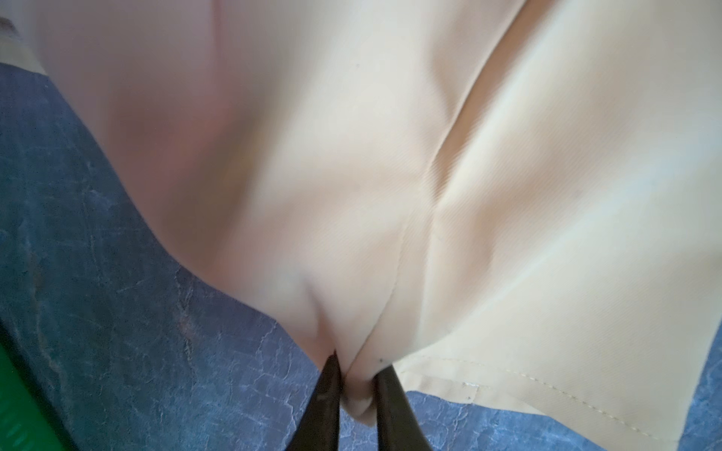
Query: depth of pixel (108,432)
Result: 179 millimeters
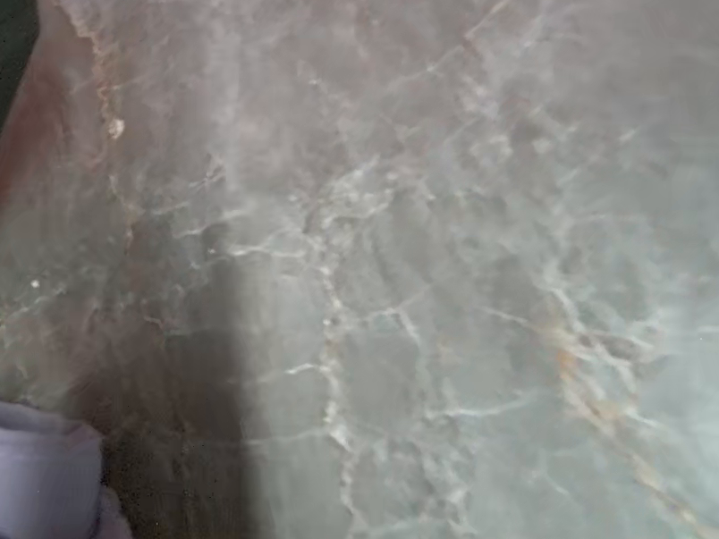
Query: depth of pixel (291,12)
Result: 133 millimeters
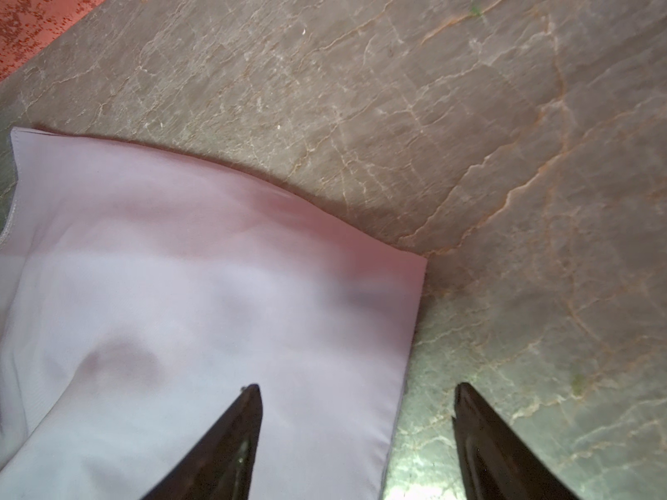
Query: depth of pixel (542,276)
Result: 122 millimeters
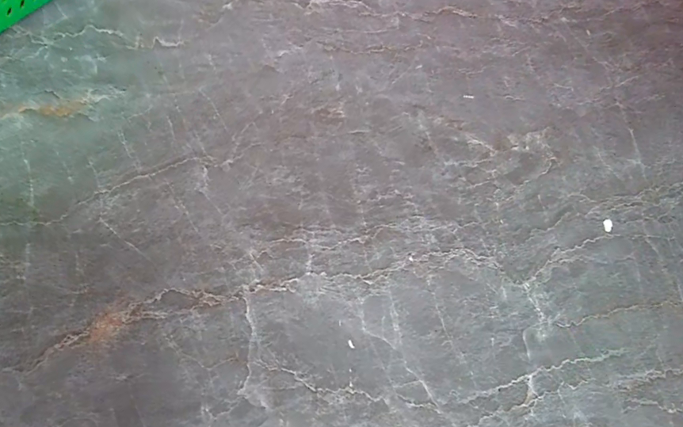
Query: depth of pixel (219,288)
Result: 229 millimeters
